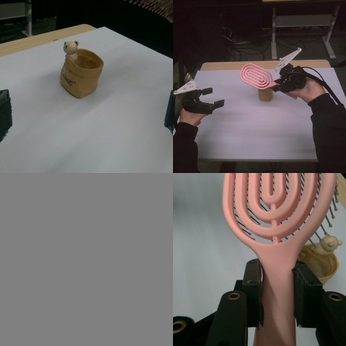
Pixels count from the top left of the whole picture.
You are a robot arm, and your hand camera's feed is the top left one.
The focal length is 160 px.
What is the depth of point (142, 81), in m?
0.427
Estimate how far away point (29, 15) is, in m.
1.760
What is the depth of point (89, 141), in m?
0.269
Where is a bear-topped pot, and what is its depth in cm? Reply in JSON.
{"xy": [80, 72], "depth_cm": 29.7}
